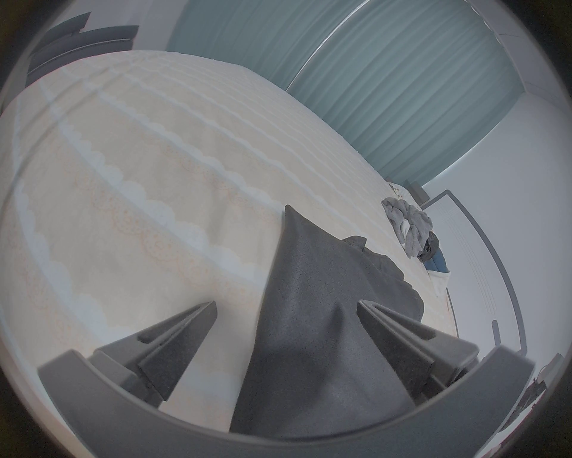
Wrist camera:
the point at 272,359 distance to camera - 0.075 metres
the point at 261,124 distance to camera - 0.263 metres
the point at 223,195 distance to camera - 0.130 metres
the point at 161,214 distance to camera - 0.089 metres
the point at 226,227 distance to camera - 0.116 metres
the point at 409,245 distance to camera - 0.395 metres
